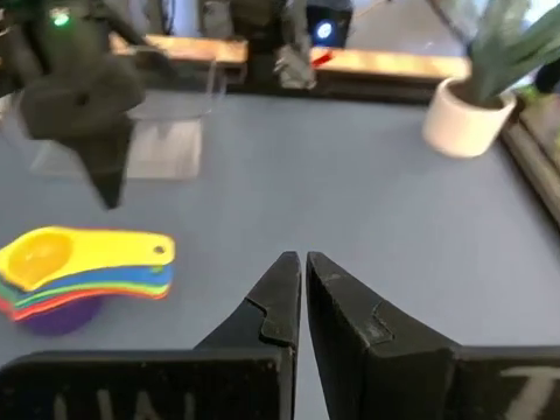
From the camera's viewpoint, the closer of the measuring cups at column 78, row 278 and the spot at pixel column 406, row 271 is the measuring cups at column 78, row 278.
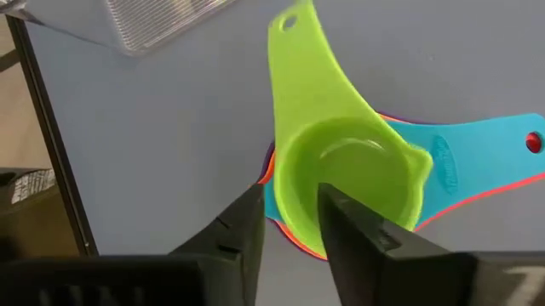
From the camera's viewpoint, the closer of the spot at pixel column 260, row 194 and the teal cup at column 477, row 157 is the spot at pixel column 260, row 194.
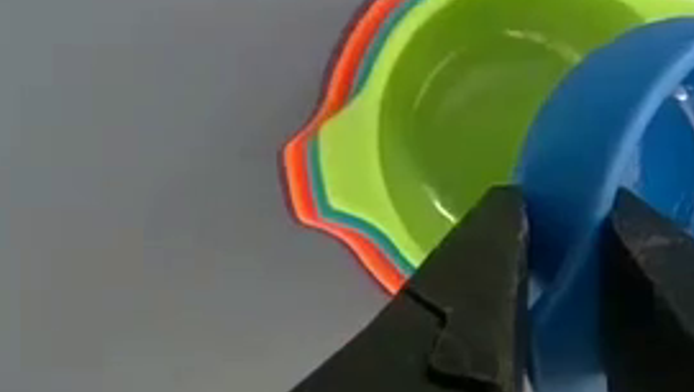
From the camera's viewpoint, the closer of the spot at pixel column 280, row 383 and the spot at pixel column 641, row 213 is the spot at pixel column 641, row 213.
